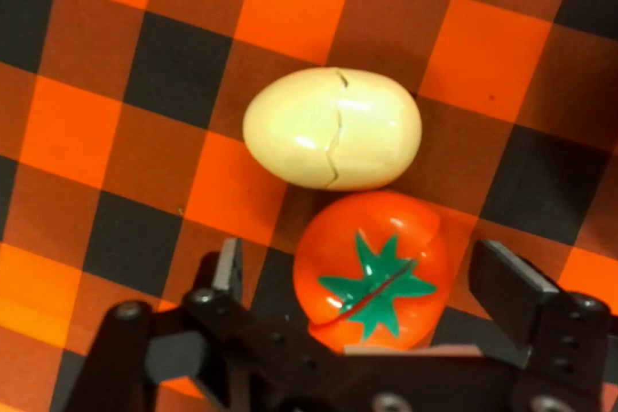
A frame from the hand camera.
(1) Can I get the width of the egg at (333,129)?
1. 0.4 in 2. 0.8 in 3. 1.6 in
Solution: 3
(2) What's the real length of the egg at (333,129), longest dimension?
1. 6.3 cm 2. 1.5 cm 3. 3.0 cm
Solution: 1
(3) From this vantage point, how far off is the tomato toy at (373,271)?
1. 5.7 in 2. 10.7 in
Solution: 1
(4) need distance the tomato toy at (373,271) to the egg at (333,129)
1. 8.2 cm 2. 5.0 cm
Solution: 2
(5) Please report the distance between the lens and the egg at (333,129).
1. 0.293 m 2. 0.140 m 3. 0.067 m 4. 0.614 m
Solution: 2
